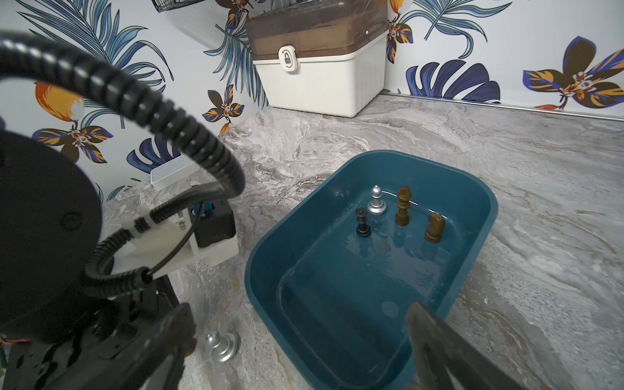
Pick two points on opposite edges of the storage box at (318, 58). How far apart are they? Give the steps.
Actual size ≈ 35.1 cm
Edges: (253, 58), (384, 58)
Apparent size = 384 - 253 = 131 px
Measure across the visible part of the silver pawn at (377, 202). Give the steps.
Actual size ≈ 3.3 cm
Edges: (374, 214), (381, 191)
Apparent size = sqrt((381 - 374)^2 + (214 - 191)^2) = 24 px
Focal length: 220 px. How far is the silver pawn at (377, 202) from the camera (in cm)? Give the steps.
Depth = focal length * actual size / apparent size = 220 * 3.3 / 24 = 30.2 cm
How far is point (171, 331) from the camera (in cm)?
7.9
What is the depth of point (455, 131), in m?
0.409
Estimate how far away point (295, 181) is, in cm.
40.2
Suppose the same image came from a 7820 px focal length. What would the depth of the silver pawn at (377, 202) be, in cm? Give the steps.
Depth = focal length * actual size / apparent size = 7820 * 3.3 / 24 = 1075.2 cm
